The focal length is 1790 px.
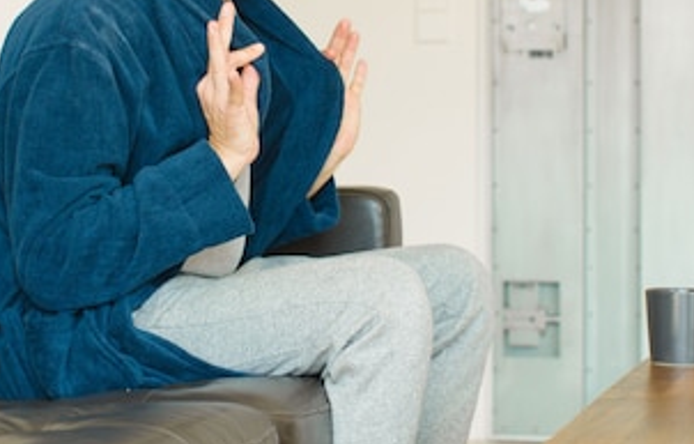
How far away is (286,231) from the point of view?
3.02 meters

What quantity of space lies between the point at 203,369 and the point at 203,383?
3cm

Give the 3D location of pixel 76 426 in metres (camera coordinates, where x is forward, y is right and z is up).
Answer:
(2.01, -0.30, -0.23)

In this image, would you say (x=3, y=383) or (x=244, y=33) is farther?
(x=244, y=33)

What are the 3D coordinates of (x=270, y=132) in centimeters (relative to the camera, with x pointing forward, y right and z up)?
(293, -13, 15)

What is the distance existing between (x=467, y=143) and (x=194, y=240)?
2.69m

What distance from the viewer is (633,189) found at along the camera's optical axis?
5.00 m

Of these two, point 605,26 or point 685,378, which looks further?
point 605,26

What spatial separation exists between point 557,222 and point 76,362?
2817mm

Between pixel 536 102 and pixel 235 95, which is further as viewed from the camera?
pixel 536 102

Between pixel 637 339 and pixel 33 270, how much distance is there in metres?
2.96

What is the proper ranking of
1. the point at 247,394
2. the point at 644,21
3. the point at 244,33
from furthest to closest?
the point at 644,21 → the point at 244,33 → the point at 247,394

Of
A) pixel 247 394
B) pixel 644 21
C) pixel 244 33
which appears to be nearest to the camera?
pixel 247 394

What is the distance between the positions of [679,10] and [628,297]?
0.81 meters

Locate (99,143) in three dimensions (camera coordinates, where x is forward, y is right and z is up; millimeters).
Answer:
(2353, -326, 103)

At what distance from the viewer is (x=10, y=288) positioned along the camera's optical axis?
245 centimetres

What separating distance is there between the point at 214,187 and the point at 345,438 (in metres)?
0.38

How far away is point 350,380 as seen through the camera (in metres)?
2.41

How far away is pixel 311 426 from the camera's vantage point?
2340mm

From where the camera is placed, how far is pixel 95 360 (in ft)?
7.82

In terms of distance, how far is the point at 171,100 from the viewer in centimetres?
255

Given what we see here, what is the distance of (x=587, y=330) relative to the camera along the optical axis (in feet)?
16.5

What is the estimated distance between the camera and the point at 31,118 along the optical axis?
233cm
